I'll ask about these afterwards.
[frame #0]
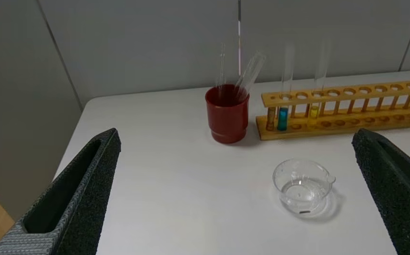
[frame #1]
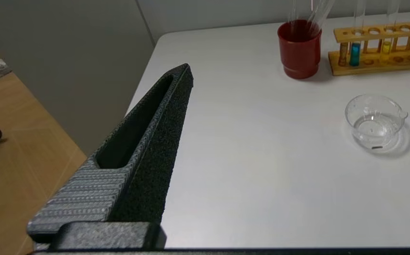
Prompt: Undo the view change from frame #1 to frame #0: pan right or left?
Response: left

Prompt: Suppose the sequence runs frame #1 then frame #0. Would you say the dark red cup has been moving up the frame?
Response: no

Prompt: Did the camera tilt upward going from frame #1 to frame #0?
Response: yes

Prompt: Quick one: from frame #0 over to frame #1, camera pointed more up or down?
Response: down

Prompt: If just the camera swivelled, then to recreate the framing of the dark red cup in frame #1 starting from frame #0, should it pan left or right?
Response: left

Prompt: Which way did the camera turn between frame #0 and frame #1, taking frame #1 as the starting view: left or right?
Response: right

